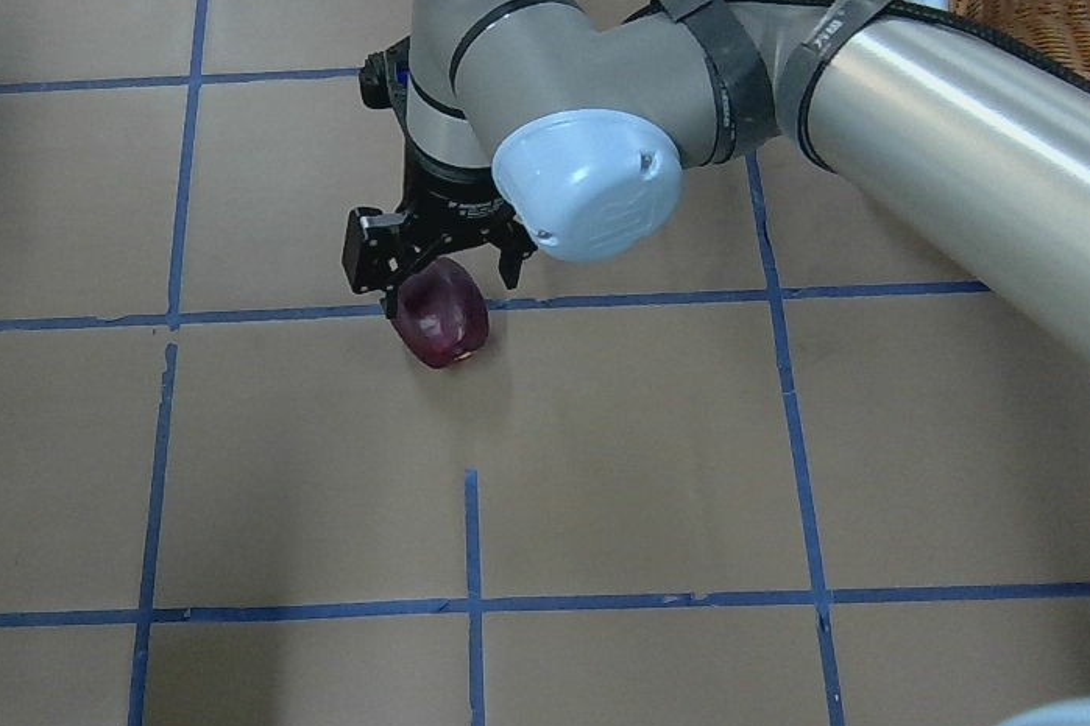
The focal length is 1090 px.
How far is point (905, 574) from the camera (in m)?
0.774
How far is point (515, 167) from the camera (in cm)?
48.9
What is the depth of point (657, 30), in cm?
49.6
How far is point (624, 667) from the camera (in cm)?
76.5
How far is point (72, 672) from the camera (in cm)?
78.0
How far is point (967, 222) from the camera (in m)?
0.392
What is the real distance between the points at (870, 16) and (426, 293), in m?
0.418
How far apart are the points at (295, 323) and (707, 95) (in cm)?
47.2
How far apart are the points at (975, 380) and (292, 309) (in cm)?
53.7
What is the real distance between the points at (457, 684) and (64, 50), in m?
0.675
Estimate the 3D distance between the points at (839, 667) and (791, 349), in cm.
24.0
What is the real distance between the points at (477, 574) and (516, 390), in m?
0.146
